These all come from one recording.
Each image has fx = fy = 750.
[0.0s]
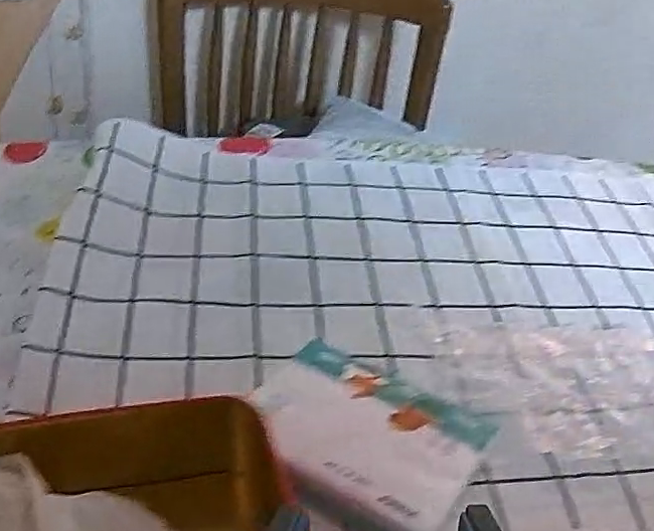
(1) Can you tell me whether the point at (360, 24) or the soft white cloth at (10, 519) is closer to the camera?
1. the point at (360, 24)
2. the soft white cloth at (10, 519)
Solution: 2
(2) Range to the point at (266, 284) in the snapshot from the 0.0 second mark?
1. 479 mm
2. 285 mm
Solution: 1
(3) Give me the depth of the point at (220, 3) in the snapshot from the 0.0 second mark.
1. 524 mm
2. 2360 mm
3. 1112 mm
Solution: 3
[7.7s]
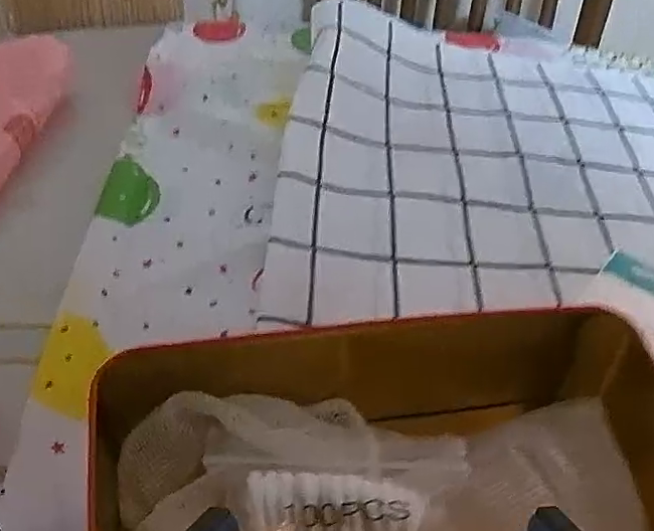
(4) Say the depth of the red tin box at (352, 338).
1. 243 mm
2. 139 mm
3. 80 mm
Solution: 1
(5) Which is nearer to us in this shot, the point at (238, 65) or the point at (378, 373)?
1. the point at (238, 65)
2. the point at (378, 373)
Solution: 2
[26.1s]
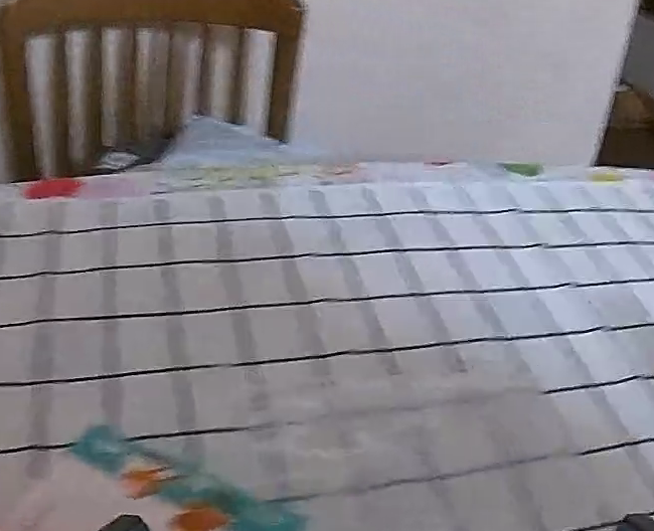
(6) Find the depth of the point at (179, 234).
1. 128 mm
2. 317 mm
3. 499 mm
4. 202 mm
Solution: 3
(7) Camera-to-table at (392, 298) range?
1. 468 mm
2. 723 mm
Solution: 1
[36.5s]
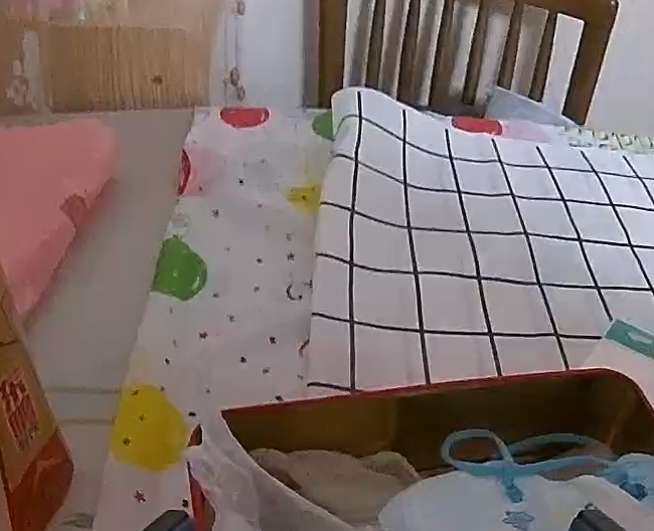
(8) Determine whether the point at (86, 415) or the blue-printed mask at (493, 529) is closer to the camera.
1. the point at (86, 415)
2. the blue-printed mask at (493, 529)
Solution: 2
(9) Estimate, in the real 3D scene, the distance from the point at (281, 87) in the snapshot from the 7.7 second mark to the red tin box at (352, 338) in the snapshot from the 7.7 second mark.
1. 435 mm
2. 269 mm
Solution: 2
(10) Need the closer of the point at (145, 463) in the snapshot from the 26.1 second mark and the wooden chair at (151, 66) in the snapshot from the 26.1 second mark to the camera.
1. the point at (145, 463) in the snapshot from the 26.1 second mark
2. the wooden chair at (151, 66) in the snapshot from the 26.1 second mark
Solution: 1
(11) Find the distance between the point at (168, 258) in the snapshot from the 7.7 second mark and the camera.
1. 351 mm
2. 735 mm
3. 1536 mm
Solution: 1
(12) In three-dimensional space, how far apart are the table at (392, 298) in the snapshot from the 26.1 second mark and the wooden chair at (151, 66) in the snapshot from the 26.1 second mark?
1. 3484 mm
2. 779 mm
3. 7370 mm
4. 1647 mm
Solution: 2
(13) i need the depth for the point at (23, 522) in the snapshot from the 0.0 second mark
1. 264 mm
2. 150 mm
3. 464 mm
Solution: 1
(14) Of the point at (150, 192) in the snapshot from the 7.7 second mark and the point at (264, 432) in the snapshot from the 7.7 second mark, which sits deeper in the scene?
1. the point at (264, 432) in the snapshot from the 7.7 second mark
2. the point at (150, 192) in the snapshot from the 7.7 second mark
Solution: 2
